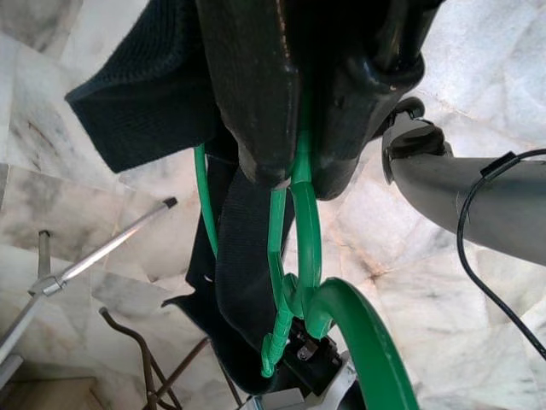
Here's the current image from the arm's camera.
Operator: how much deeper in the frame is the spot at 90,237 than the spot at 434,203
[A] 150 millimetres
[B] 325 millimetres
[C] 704 millimetres
Robot: [C] 704 millimetres
Operator: What is the distance between the camera and the spot at 381,348?
[A] 106 millimetres
[B] 183 millimetres
[C] 35 millimetres
[D] 61 millimetres
Robot: [D] 61 millimetres
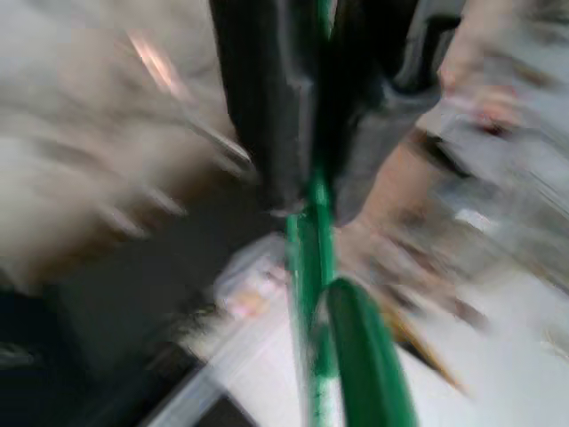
Operator: What is the distance between the camera and the spot at 368,156?
[A] 68 millimetres
[B] 128 millimetres
[C] 241 millimetres
[D] 453 millimetres
Robot: [A] 68 millimetres
